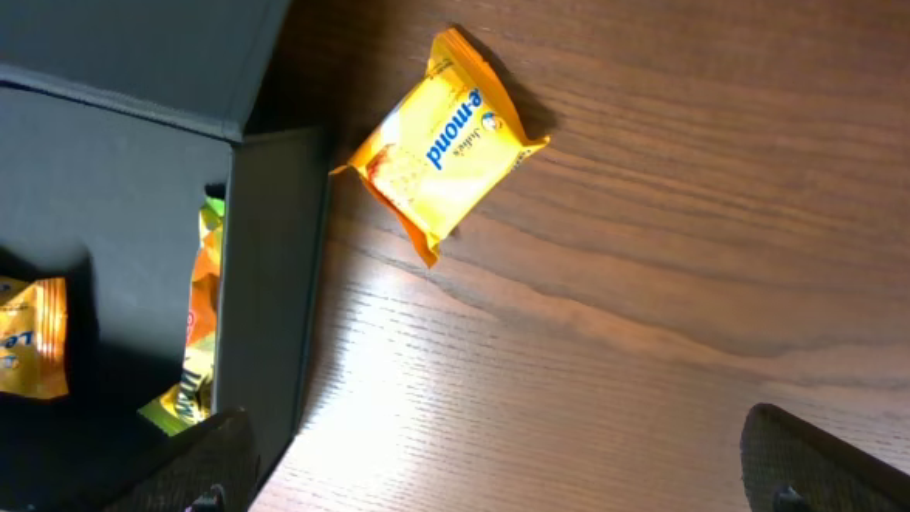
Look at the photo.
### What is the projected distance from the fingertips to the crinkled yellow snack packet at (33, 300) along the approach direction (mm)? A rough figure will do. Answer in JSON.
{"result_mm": 132}

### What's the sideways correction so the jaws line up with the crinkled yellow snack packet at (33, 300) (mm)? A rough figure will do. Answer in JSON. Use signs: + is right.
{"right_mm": -217}

